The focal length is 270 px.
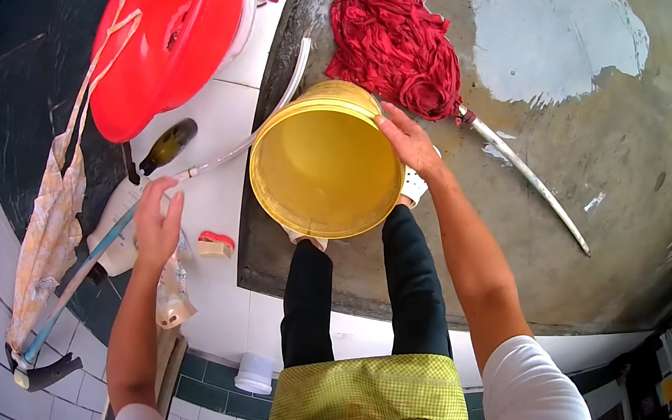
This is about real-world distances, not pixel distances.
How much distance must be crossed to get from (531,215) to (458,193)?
644 millimetres

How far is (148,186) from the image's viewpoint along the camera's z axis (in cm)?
31.0

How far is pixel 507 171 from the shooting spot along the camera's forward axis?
666mm

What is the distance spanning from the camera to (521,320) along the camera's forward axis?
22.9 cm

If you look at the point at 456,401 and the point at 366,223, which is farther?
the point at 366,223

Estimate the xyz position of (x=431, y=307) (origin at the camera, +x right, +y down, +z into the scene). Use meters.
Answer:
(0.167, 0.173, 0.441)

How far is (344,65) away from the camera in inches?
21.01

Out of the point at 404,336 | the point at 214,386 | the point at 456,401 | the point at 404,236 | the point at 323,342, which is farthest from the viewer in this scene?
the point at 214,386

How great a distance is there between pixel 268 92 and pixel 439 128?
1.375 feet

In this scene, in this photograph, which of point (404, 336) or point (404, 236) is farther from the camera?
point (404, 236)

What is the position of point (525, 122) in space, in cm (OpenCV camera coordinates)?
(49.4, -24.0, 56.6)

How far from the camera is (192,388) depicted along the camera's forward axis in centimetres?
137.7

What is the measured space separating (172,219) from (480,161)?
2.353ft

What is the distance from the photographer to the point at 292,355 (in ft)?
1.560

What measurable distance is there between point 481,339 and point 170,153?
65.9cm

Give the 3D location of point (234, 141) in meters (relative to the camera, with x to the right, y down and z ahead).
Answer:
(-0.243, -0.163, 0.602)

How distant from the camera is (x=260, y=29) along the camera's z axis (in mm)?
464

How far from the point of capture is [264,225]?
2.859ft

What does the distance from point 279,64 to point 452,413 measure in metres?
0.764

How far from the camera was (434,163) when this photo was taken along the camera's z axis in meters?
0.354

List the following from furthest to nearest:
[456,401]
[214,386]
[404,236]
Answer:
[214,386] > [404,236] > [456,401]

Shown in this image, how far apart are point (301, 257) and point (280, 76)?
0.446m

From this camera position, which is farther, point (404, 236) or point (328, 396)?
point (404, 236)
